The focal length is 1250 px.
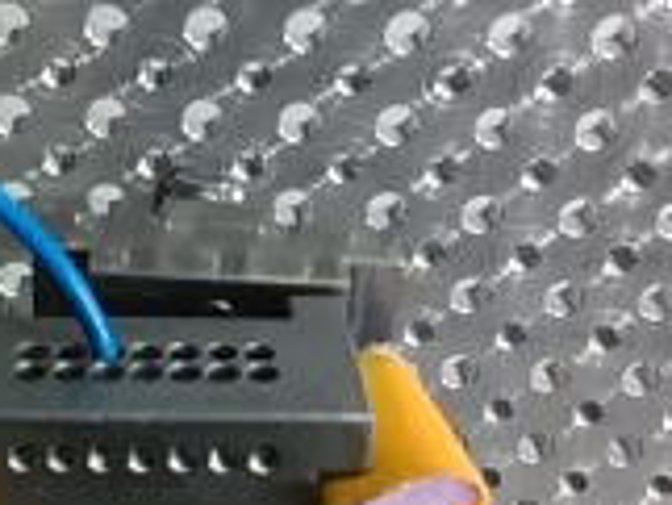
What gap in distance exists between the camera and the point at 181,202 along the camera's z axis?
266 millimetres

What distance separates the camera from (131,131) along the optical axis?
0.26m

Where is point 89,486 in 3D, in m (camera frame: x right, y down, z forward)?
(-0.025, 0.024, 0.127)

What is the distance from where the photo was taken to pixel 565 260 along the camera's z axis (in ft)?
0.93

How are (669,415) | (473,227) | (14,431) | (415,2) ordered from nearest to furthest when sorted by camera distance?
1. (14,431)
2. (415,2)
3. (473,227)
4. (669,415)

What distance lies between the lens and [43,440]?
12.4 centimetres

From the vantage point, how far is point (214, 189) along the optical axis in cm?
26.6

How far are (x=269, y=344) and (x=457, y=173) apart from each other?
13.9 cm

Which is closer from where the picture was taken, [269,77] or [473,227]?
[269,77]

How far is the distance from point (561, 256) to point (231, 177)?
0.07 meters

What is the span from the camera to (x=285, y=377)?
0.13m

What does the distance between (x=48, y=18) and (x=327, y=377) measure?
138mm

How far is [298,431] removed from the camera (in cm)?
12.8

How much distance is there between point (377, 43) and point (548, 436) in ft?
0.35

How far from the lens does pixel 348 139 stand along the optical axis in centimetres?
26.4

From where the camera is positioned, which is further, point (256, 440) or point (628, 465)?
point (628, 465)

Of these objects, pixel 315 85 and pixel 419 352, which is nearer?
pixel 315 85

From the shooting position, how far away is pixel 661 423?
1.004 ft

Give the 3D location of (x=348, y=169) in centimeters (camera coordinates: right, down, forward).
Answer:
(0.3, -1.8, 26.9)

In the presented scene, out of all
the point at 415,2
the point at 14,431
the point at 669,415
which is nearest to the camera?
the point at 14,431

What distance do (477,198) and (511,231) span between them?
0.01 m

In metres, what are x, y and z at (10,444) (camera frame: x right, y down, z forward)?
(-0.032, 0.019, 0.123)
